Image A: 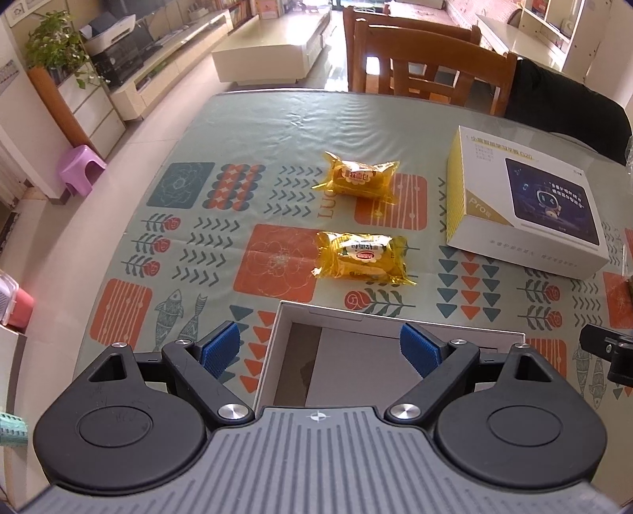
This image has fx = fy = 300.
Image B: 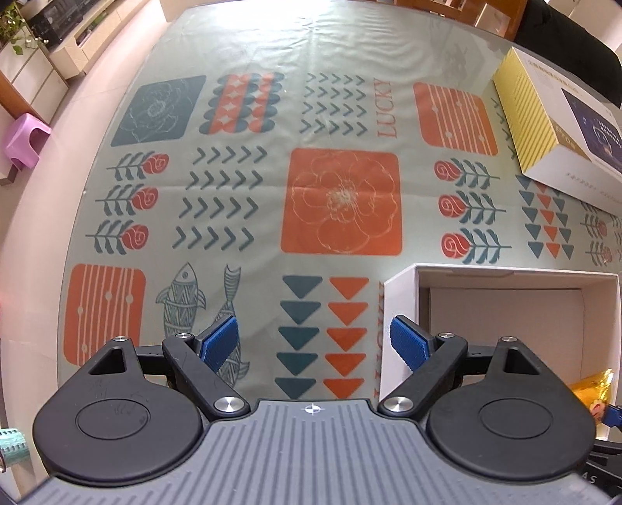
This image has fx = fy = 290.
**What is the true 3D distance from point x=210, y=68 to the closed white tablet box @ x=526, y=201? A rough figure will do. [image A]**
2844 millimeters

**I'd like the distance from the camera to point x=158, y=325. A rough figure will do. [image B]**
209 millimeters

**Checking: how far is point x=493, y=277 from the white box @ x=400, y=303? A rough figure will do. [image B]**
75 millimeters

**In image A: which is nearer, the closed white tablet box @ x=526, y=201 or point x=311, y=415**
point x=311, y=415

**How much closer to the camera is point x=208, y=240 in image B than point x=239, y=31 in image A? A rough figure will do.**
1591 millimeters

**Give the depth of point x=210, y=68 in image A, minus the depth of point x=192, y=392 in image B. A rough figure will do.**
2150 millimeters

